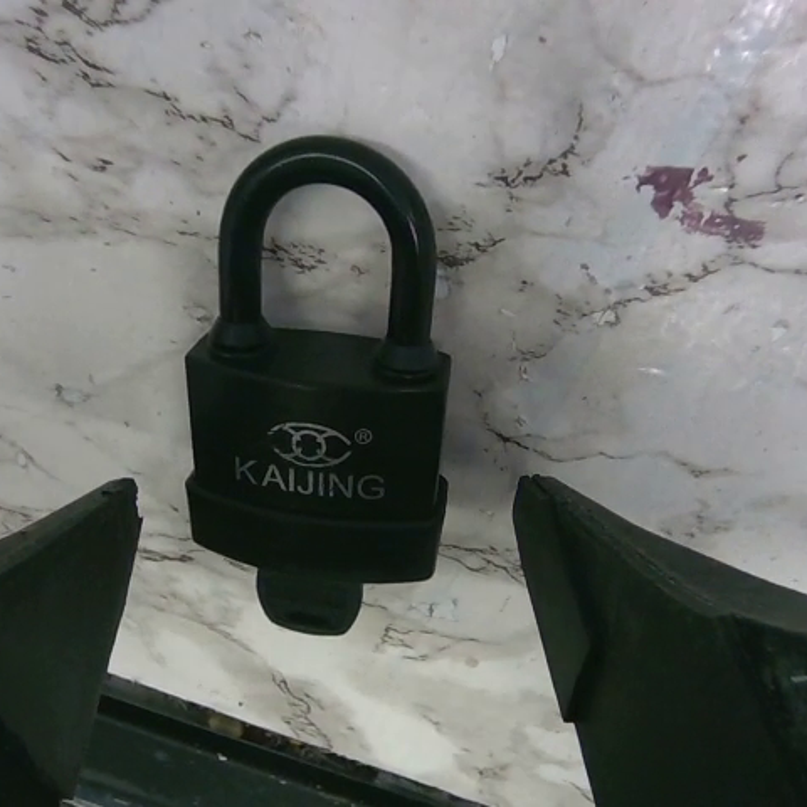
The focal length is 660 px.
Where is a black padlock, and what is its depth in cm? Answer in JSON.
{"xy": [320, 488], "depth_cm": 13.3}
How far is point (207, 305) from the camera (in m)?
0.146
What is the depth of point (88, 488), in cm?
18.2
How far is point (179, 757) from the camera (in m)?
0.253
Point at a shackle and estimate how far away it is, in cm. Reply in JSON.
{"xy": [345, 163], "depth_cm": 11.3}
